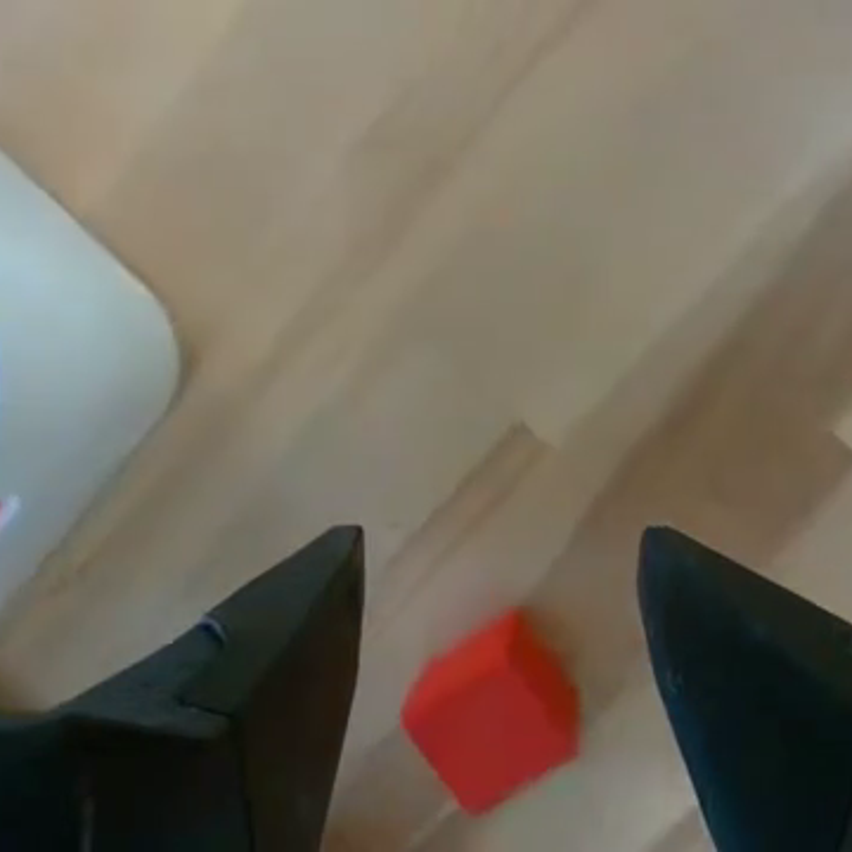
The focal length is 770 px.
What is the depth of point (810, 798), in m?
0.067
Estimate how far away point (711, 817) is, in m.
0.085
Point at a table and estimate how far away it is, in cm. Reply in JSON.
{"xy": [746, 285], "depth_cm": 18.1}
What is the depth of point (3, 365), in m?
0.135
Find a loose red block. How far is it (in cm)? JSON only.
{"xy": [491, 708], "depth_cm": 17.5}
